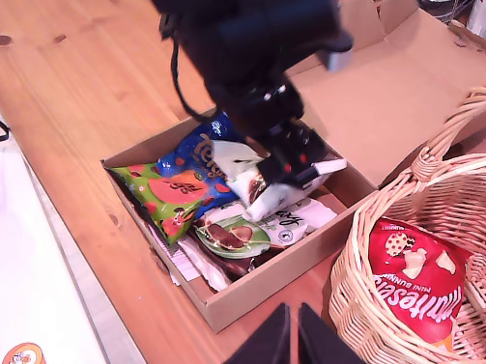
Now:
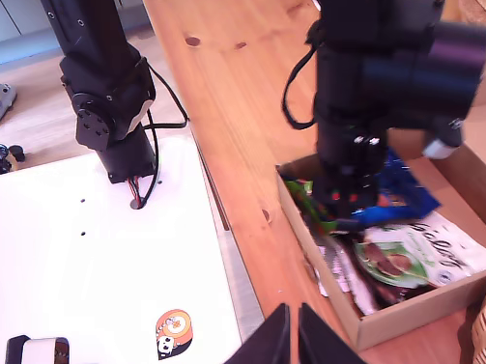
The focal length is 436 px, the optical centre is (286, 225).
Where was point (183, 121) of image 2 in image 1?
[3, 132]
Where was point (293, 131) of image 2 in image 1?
[131, 124]
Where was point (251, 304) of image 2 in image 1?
[110, 317]
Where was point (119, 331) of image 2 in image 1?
out of view
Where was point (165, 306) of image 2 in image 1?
[11, 343]
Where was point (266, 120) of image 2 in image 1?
[99, 116]
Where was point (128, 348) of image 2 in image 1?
out of view
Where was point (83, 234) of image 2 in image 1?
out of view
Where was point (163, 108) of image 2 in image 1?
out of view
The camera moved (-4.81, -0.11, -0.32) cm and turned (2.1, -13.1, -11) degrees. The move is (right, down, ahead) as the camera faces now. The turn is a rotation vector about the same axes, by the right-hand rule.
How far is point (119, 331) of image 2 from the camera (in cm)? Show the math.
Same point in image 1: out of view, so can't triangulate
Estimated depth ≈ 43.3 cm
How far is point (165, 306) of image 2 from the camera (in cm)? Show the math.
Same point in image 1: (11, 343)
Lens distortion: small
With the camera's turn undone = (11, 343) rotated by (-2.1, 13.1, 11) degrees = (116, 306)
Shift in x = 116 - 165 = -49 px
Pixels from centre = 116 - 286 = -170 px
Depth = (focal length · move right - pixels from centre · move ahead) / shift = (436 · (-4.81) - (-170) · (-0.32)) / (-49) = (-2097.16 - 54.4) / (-49) = -2151.56 / (-49) = 43.9 cm
